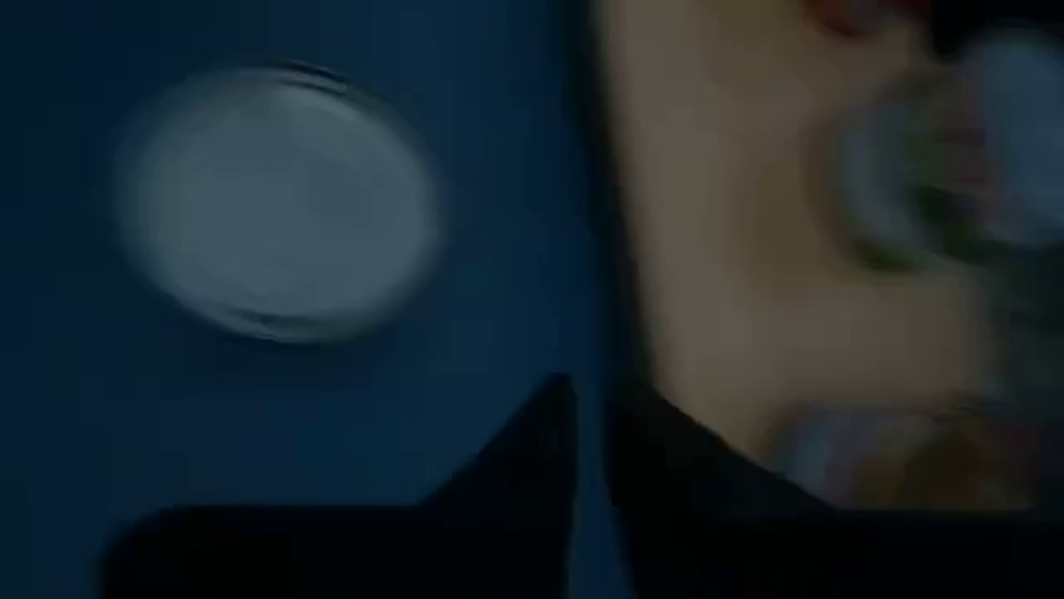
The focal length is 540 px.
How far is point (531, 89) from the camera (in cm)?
24.2
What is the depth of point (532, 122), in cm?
24.0
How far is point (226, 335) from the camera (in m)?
0.180
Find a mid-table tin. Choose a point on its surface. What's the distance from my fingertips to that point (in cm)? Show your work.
Where the fingertips would meet: at (586, 394), depth ≈ 10.9 cm
Mid-table tin: at (273, 198), depth ≈ 16.3 cm
Forward = object depth − fingertip depth = 16.3 − 10.9 = 5.4 cm
Right of the fingertips ≈ -9.0 cm
Down from the fingertips ≈ -5.0 cm
Distance = √(forward² + right² + down²) = √(5.4² + (-9.0)² + (-5.0)²) = 11.6 cm
